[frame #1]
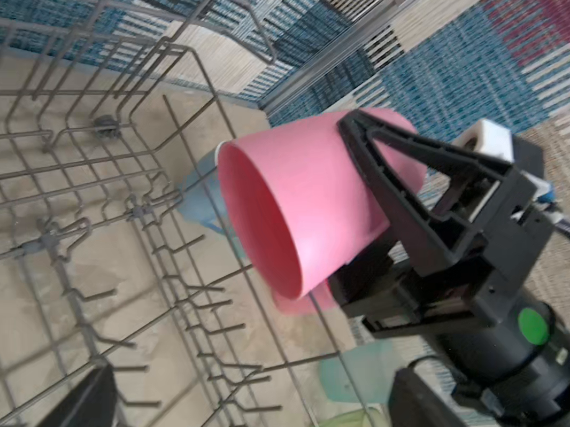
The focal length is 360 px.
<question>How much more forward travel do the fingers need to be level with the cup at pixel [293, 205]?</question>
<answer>7.7 centimetres.</answer>
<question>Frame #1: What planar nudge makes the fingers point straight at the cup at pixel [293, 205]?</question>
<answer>2.0 centimetres right; 0.8 centimetres up.</answer>
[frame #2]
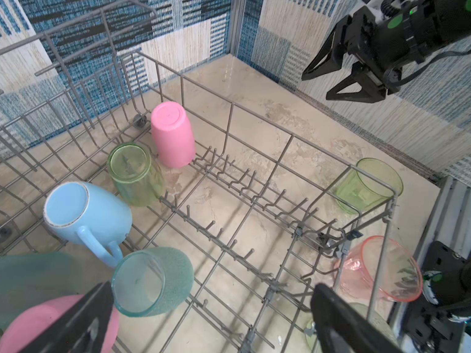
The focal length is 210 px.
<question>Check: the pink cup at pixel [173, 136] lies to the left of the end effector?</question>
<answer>Yes.</answer>
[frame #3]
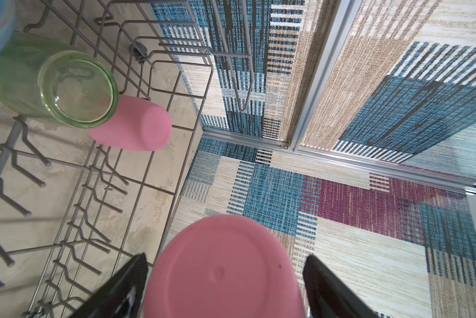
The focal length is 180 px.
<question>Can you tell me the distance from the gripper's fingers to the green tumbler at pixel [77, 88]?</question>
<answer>18.5 centimetres.</answer>
